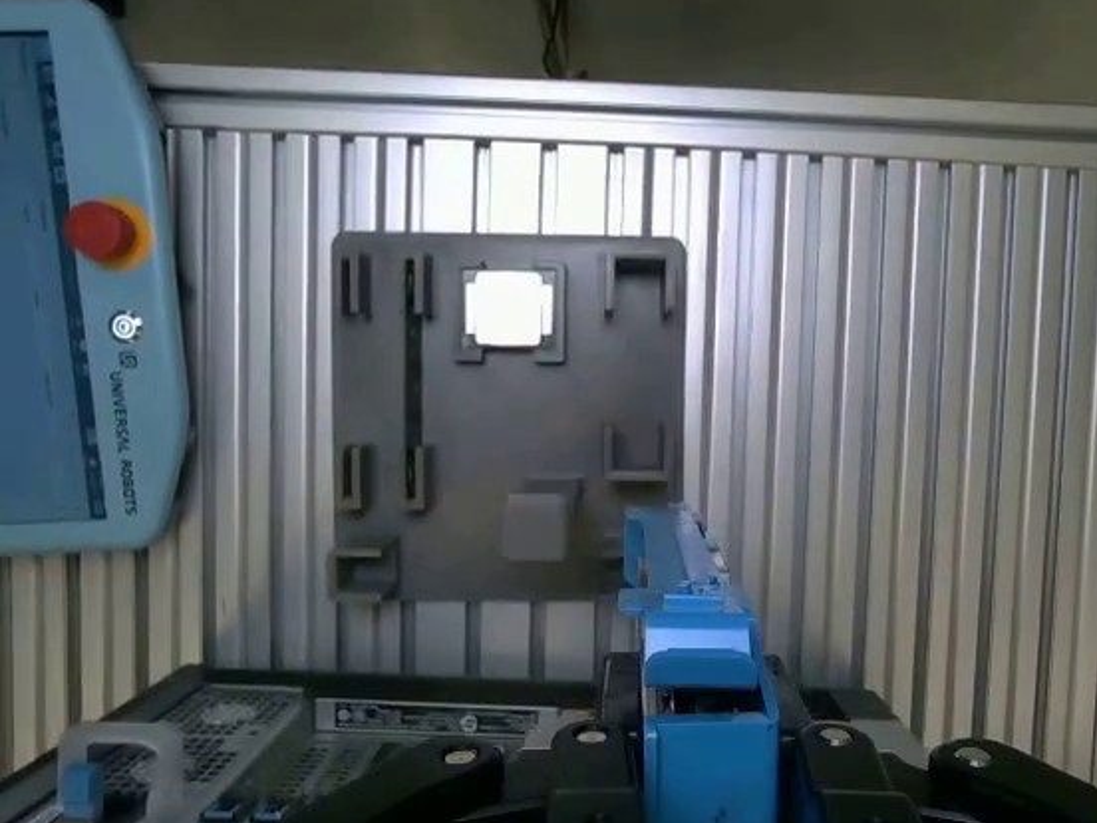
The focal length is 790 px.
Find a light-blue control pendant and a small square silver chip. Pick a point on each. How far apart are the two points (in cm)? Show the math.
Light-blue control pendant: at (80, 291), depth ≈ 41.7 cm
Small square silver chip: at (507, 311), depth ≈ 44.2 cm
Difference in the image plane ≈ 22.7 cm
Depth difference = 44.2 − 41.7 = 2.5 cm
Distance = √(difference in the image plane² + depth difference²) = √(22.7² + 2.5²) = 22.8 cm
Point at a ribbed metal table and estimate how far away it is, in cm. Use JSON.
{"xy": [994, 452], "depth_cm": 48.1}
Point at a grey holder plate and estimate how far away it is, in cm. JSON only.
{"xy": [507, 531], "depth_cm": 32.8}
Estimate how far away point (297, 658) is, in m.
0.470
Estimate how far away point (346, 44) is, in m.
1.250
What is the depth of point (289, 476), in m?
0.461
